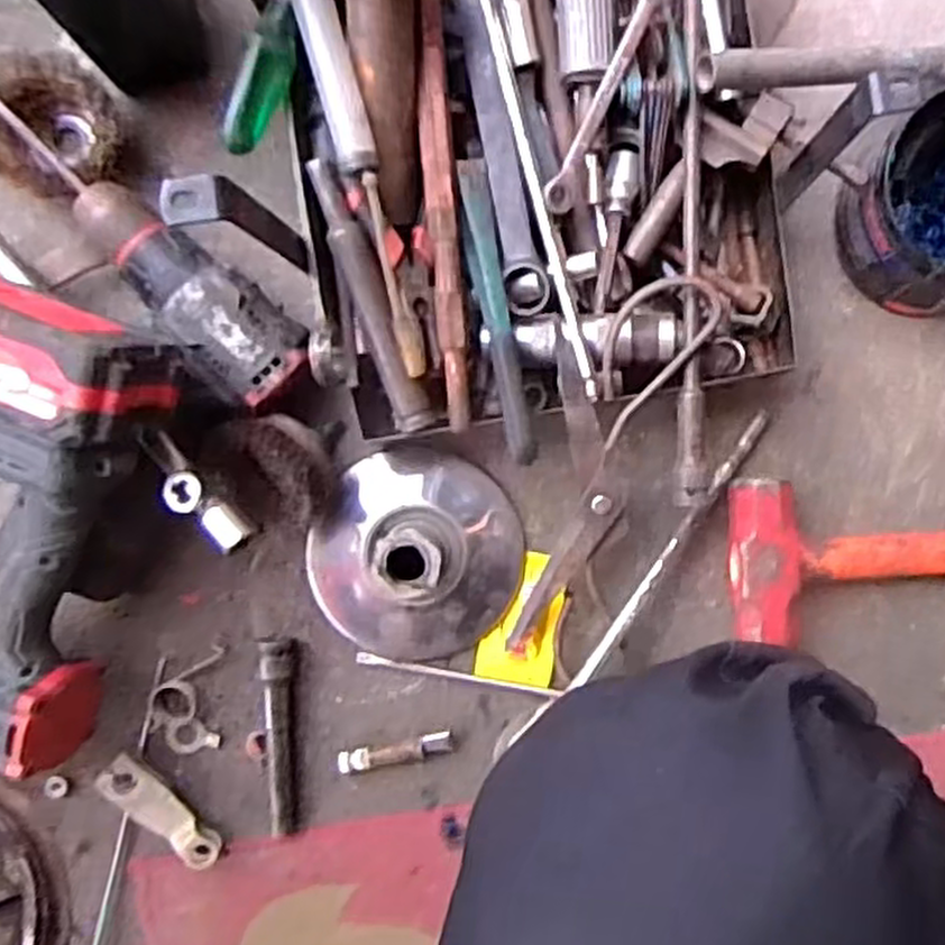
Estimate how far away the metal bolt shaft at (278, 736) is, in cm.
55.7
